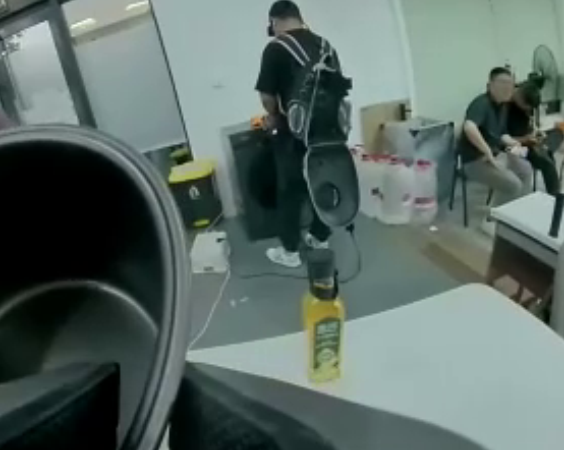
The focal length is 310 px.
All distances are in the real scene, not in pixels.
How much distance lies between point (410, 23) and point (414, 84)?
61.2 cm

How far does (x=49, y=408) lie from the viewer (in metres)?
0.060

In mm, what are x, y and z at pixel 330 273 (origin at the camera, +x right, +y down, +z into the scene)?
(60, 58, 393)

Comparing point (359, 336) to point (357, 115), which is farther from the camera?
point (357, 115)

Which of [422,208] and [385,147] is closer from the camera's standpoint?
[422,208]

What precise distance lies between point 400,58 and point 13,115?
13.210 ft

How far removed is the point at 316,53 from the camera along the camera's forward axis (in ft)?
5.058

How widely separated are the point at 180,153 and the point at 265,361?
286.2cm

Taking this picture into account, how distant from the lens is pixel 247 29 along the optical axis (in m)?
2.520

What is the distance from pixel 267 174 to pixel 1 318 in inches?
86.58

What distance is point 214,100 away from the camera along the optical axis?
2.686 meters

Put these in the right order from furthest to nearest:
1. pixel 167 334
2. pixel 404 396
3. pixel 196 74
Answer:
1. pixel 196 74
2. pixel 404 396
3. pixel 167 334

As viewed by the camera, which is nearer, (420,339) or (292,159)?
(420,339)

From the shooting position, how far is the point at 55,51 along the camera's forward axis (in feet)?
7.052

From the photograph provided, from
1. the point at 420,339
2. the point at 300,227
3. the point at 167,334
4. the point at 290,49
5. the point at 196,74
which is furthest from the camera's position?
the point at 196,74

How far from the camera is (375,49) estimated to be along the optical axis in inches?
115.86

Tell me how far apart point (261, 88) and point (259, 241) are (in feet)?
3.858

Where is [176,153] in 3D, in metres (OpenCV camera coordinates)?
(-1.045, -0.741, 2.987)

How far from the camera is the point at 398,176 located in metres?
2.484

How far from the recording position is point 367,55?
2.935 meters

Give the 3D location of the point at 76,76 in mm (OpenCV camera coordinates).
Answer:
(-1869, -1491, 2313)

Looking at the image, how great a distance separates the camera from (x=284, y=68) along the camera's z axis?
1.570 meters

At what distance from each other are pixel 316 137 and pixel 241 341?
111.4 centimetres
